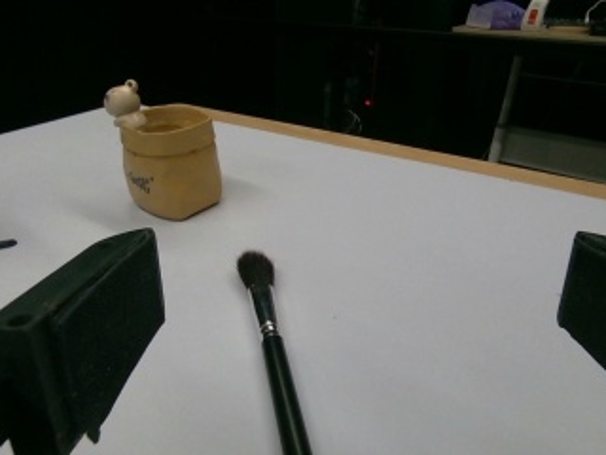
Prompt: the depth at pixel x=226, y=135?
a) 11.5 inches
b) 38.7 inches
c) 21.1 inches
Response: c

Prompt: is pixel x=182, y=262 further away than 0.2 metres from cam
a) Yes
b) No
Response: a

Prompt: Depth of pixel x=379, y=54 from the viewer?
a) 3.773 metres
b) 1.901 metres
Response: b

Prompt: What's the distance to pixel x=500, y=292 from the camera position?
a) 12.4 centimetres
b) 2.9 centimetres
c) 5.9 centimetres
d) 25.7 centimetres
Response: d

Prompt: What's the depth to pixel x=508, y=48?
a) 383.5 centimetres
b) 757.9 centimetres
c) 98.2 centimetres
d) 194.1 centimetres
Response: c

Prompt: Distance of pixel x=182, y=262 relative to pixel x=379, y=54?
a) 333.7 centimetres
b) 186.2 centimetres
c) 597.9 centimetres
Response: b

